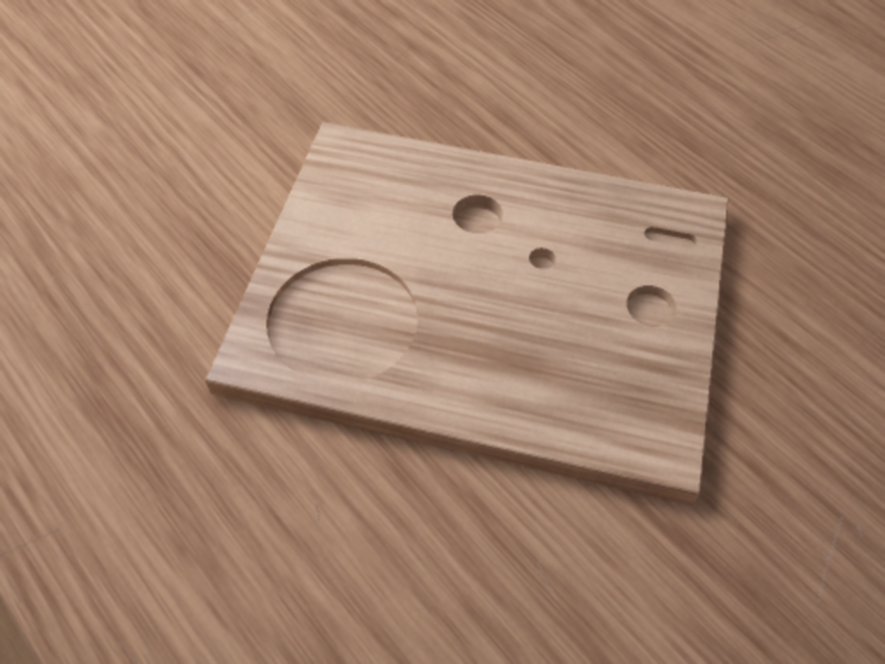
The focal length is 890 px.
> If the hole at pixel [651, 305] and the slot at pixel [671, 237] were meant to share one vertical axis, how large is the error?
about 3.4 cm
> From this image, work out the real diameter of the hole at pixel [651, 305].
about 1.8 cm
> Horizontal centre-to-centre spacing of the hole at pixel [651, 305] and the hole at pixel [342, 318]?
about 11.2 cm
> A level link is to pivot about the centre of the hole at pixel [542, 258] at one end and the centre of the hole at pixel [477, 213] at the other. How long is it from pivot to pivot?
about 3.2 cm
